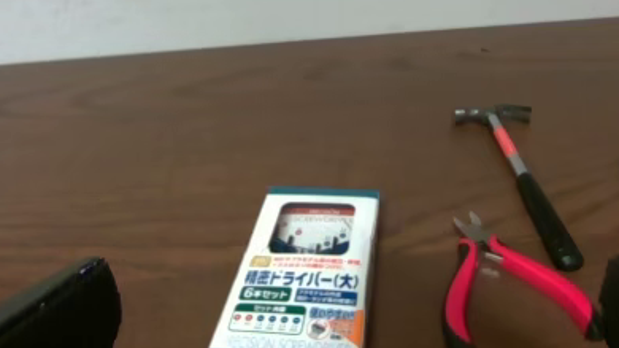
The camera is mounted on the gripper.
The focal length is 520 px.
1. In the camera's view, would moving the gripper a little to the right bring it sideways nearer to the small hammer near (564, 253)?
yes
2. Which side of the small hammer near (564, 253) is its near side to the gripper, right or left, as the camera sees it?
left
